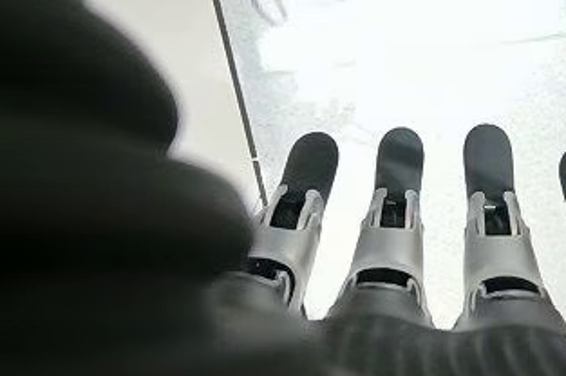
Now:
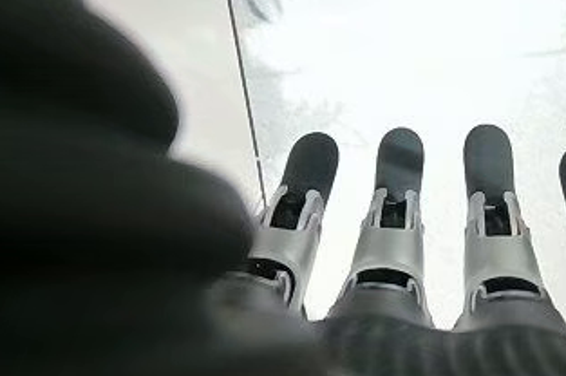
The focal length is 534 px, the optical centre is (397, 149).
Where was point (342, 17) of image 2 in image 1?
[332, 13]
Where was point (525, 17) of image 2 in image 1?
[517, 3]
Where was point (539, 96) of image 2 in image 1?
[536, 83]
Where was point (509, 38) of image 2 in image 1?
[501, 26]
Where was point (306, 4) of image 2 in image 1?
[296, 3]
